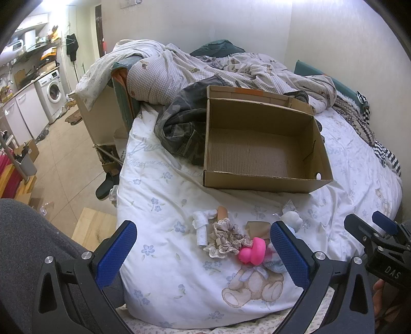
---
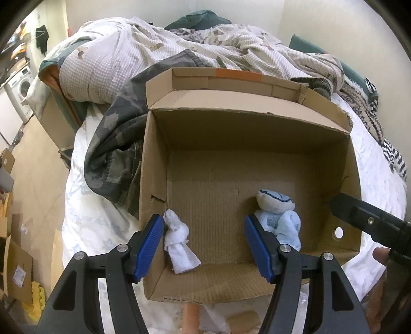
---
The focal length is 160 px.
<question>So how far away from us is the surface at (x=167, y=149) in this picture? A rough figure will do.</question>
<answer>23 cm</answer>
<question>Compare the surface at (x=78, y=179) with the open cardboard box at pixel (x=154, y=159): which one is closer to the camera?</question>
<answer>the open cardboard box at pixel (x=154, y=159)</answer>
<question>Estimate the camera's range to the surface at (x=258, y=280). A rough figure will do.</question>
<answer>14 cm</answer>
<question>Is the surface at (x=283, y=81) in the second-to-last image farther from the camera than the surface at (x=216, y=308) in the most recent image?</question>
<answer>yep</answer>
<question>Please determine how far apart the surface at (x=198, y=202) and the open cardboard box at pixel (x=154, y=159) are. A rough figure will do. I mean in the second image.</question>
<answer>10 cm</answer>
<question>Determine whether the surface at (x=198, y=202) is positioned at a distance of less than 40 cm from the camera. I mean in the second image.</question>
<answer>yep</answer>
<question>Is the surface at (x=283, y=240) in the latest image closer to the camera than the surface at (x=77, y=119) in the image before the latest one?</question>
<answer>yep</answer>
